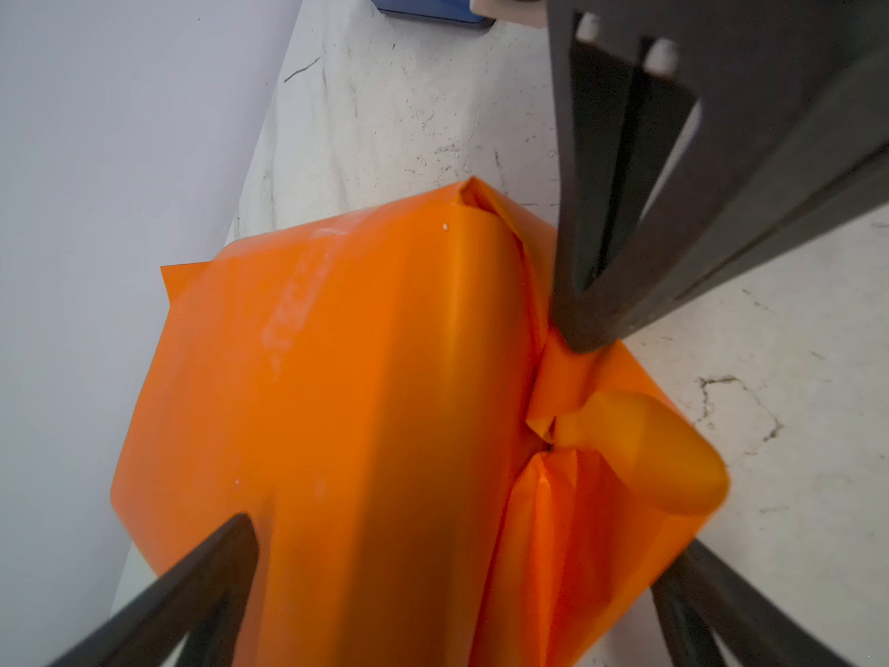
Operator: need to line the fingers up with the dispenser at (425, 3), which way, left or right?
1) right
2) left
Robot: 2
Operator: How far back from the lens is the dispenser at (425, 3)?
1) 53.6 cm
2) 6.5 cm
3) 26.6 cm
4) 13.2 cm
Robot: 3
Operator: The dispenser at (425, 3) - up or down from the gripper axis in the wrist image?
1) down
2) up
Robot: 2
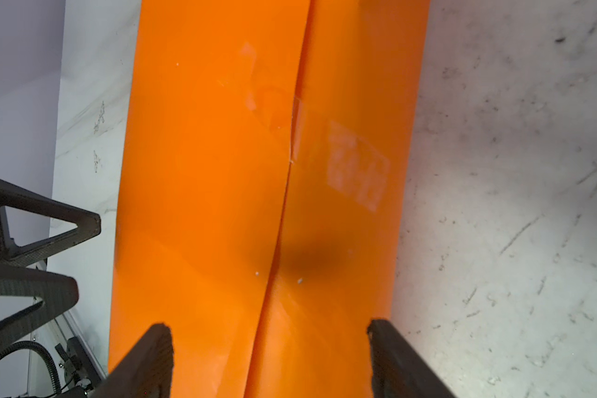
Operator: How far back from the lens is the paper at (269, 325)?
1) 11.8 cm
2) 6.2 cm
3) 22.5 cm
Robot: 1
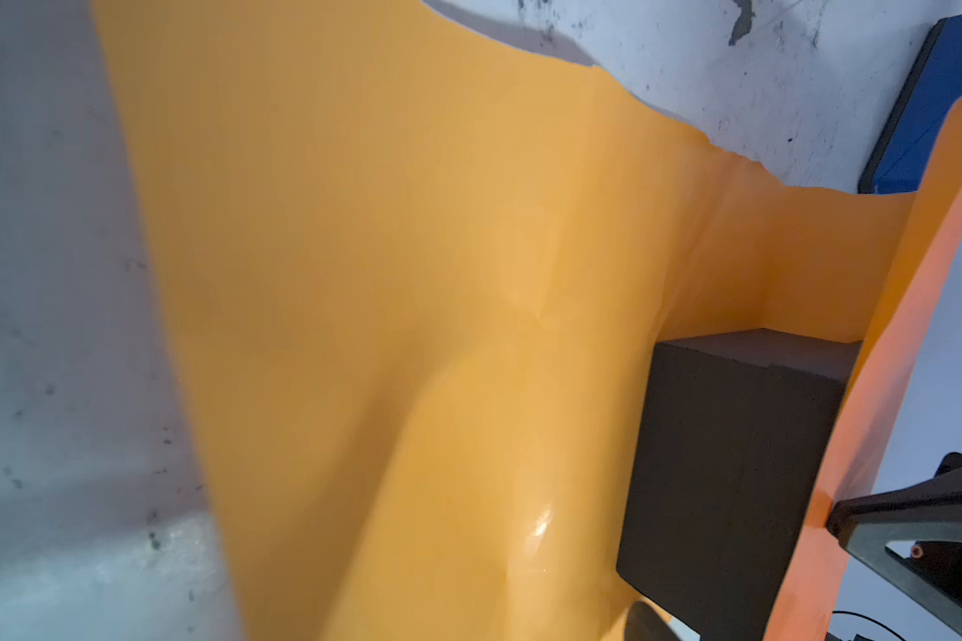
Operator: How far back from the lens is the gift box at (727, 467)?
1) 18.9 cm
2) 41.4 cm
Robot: 1
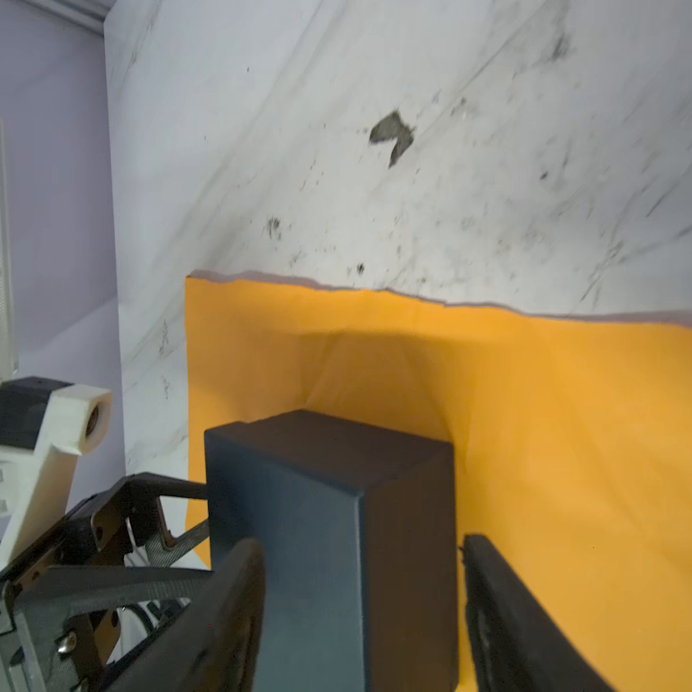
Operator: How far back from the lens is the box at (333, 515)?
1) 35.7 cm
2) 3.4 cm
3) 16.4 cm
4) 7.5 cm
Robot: 3
